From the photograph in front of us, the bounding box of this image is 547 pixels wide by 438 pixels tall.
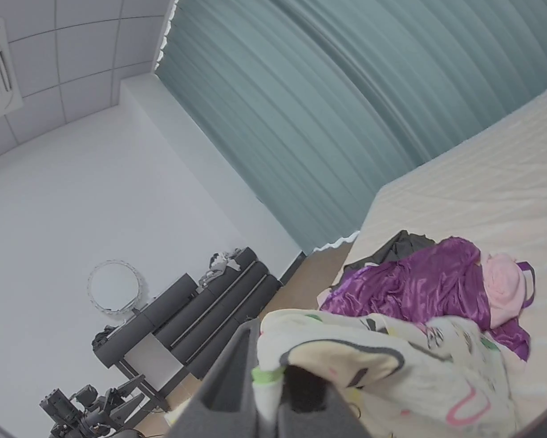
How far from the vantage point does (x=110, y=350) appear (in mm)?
1290

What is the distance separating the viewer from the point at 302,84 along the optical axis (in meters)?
1.56

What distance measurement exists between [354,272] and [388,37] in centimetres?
138.5

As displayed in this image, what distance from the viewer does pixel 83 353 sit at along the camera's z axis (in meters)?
1.41

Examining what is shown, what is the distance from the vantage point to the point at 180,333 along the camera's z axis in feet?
5.39

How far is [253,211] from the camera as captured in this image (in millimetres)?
2436

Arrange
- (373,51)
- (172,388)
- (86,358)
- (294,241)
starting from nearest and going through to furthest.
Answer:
(373,51), (86,358), (172,388), (294,241)

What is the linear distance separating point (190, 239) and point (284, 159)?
126.3 centimetres

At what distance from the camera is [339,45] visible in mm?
1234

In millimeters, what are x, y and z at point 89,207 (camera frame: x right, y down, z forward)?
(-1789, -91, 1839)

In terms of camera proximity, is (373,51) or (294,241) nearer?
(373,51)

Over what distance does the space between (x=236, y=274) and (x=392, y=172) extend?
157.4cm

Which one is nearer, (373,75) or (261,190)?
(373,75)

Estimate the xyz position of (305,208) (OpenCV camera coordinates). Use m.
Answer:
(0.317, -0.106, 2.263)

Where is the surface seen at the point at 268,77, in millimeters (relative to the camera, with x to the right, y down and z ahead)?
(-32, -1140, 1667)

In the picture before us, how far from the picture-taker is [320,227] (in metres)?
2.29

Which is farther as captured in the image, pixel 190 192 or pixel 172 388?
pixel 190 192

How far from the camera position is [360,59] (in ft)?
4.04

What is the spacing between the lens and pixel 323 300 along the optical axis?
26.19 inches

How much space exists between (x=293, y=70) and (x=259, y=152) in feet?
2.82

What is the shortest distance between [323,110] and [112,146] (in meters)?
2.25

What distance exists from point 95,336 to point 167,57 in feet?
9.48

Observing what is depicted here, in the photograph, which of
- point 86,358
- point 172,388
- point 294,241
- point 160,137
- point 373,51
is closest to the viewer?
point 373,51
